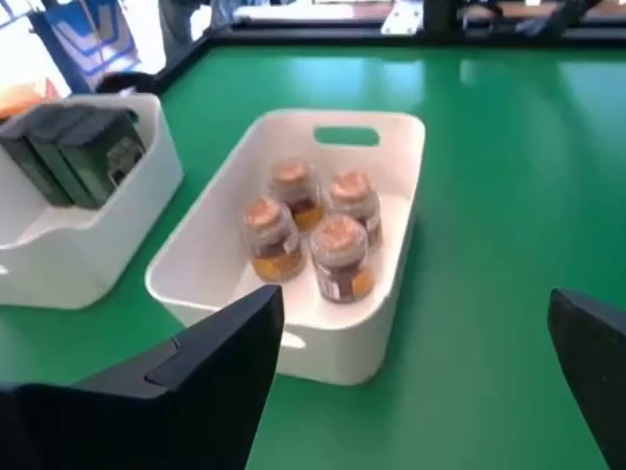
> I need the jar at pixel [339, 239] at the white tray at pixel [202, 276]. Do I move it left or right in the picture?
left
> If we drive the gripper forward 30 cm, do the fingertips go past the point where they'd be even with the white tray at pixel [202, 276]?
yes
